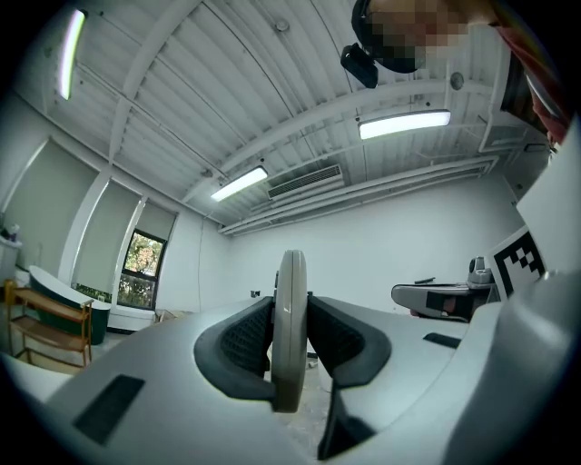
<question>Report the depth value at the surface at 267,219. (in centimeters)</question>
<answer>I'd say 324.8 centimeters.</answer>
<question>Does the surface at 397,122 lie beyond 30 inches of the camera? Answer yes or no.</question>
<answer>Yes</answer>
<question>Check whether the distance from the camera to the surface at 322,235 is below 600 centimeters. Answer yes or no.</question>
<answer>Yes</answer>
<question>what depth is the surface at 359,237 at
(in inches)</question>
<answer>Its depth is about 94.6 inches.</answer>
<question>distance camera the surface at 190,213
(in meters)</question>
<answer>It's about 3.249 meters away.</answer>
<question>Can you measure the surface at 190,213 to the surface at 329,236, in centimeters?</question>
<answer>That's roughly 359.6 centimeters.</answer>
